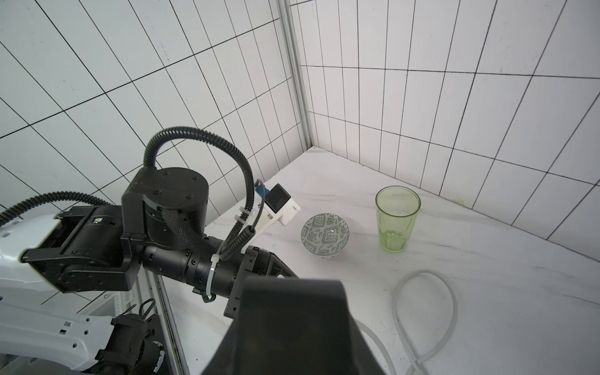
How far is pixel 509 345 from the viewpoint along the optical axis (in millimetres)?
350

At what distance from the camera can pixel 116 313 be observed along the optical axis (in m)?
0.546

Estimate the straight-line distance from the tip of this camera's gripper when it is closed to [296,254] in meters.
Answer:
0.476

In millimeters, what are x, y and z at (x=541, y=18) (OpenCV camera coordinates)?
(371, -234, 312)

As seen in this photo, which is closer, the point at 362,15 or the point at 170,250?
the point at 170,250

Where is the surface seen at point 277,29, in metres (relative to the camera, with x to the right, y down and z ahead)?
(-0.048, -0.464, 0.662)

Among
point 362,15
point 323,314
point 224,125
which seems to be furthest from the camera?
point 224,125

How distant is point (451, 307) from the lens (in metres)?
0.404

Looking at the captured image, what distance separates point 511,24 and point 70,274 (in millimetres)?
656

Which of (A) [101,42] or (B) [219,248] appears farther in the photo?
(A) [101,42]

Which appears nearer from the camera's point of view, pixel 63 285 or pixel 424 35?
pixel 63 285

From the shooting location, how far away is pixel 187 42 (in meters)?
0.529

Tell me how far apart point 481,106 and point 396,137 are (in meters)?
0.199

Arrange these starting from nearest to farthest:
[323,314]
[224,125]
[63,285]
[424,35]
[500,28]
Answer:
[323,314] → [63,285] → [500,28] → [424,35] → [224,125]

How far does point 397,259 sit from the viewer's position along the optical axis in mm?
491

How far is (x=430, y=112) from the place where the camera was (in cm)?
49.4

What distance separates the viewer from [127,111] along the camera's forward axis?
506 mm

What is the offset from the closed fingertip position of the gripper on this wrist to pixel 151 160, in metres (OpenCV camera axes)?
(-0.132, -0.074, 0.099)

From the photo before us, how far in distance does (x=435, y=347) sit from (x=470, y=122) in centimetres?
41.8

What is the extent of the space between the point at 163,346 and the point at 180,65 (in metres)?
0.623

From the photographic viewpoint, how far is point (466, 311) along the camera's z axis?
15.49 inches

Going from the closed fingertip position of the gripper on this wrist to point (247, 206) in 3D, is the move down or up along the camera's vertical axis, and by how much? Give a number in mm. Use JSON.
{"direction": "up", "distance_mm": 31}

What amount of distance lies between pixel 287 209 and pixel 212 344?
381 millimetres

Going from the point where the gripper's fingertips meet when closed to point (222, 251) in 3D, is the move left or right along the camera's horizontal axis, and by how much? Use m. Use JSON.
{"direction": "left", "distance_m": 0.074}

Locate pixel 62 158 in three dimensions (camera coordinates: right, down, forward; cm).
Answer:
(-51.2, -6.0, 46.5)

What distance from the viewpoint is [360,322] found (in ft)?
1.370

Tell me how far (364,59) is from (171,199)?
1.872ft
